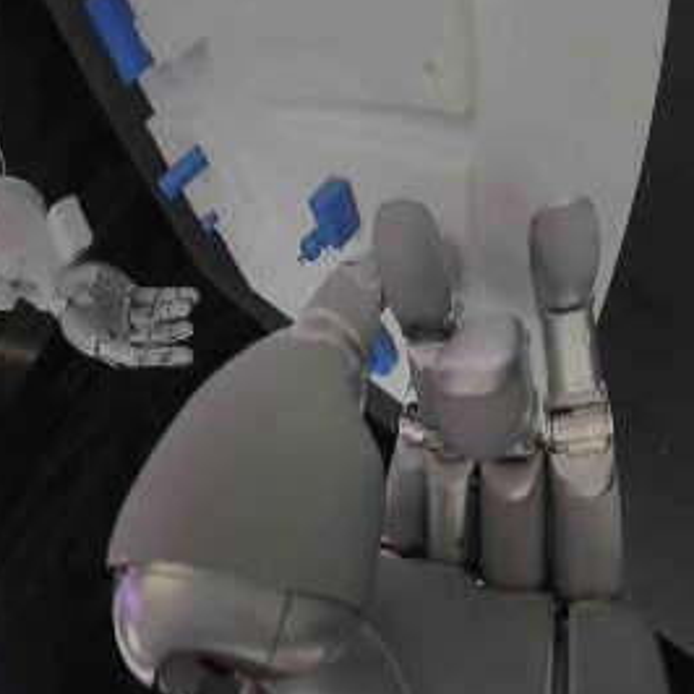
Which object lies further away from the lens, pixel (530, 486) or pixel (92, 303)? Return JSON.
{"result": "pixel (92, 303)"}
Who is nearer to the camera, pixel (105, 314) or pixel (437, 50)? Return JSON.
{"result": "pixel (437, 50)"}
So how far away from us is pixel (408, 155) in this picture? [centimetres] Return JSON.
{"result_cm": 11.8}
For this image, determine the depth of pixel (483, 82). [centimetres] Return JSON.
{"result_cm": 8.7}
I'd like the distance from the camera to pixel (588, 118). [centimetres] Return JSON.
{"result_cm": 7.2}
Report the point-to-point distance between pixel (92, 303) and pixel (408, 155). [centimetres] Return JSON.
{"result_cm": 38.3}
